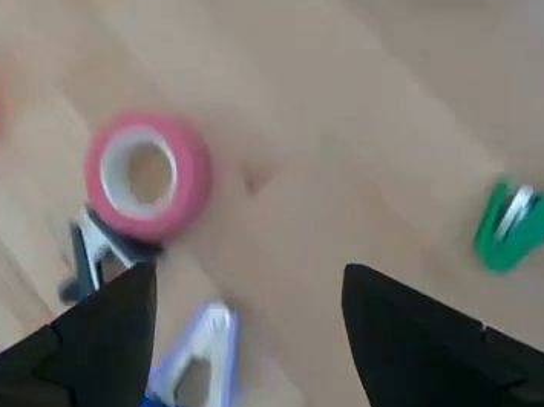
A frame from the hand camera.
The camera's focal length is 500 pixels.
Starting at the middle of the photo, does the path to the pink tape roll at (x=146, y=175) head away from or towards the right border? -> away from
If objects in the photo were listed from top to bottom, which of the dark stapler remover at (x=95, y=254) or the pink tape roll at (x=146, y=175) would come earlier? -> the pink tape roll
